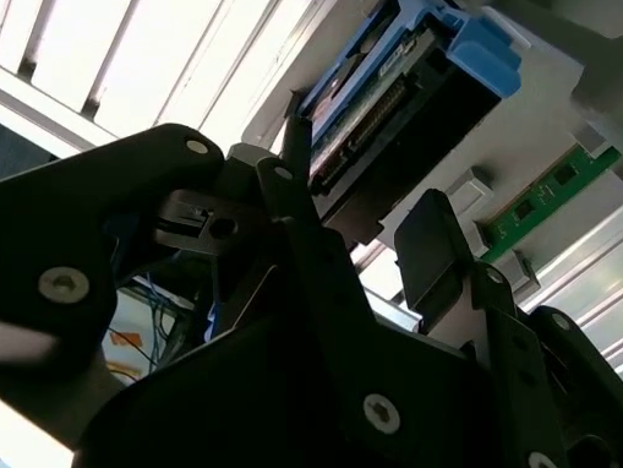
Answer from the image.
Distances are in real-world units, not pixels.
The segment joining the spot at (196, 315) and the spot at (44, 346) has a length of 1.129m.
The spot at (581, 97) lies at roughly 0.126m from the camera.
Measured from the camera, the closer of the spot at (196, 315) and the spot at (59, 124) is the spot at (59, 124).
The distance from the camera to the spot at (534, 72) comes out to 0.246m.
